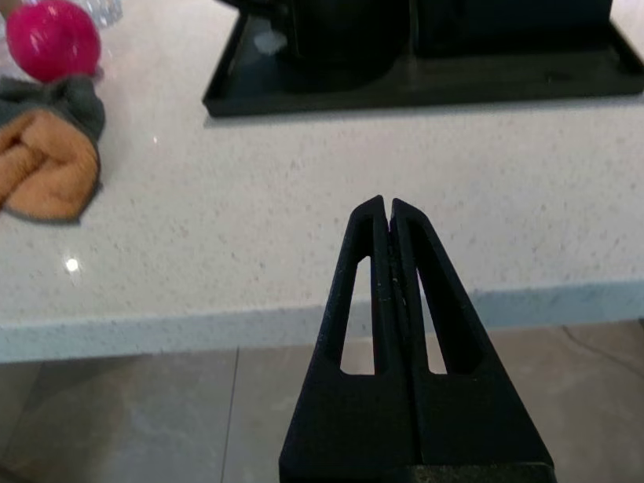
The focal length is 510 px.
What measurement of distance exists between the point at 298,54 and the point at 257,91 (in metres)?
0.060

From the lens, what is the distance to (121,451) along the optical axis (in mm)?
1171

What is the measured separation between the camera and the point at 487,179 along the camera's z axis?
351 millimetres

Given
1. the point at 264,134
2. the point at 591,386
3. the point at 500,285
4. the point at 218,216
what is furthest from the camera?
the point at 591,386

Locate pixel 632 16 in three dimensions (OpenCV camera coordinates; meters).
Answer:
(0.300, -0.217, 0.476)

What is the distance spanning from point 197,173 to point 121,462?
3.314 feet

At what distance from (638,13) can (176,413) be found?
1.171 m

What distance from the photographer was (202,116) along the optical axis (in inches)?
17.33

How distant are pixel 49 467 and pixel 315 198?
1.150 metres

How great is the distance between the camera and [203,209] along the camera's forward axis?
1.183ft

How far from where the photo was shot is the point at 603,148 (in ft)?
1.176

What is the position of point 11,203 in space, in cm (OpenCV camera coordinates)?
(-22.4, -2.8, 37.5)

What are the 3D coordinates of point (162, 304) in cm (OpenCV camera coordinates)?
(-9.4, 3.8, 30.7)

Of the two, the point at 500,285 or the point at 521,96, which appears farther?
the point at 521,96

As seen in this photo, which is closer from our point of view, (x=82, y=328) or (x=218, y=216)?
(x=82, y=328)

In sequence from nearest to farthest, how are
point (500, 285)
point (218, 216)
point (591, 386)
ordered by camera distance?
1. point (500, 285)
2. point (218, 216)
3. point (591, 386)

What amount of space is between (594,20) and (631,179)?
201mm

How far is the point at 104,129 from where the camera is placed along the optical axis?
444 mm

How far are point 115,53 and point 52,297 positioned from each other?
33.1 cm

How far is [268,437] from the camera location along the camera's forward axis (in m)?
1.156

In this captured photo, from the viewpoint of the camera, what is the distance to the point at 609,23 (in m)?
0.445

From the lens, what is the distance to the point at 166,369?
1.298 meters

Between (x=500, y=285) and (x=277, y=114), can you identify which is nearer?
(x=500, y=285)
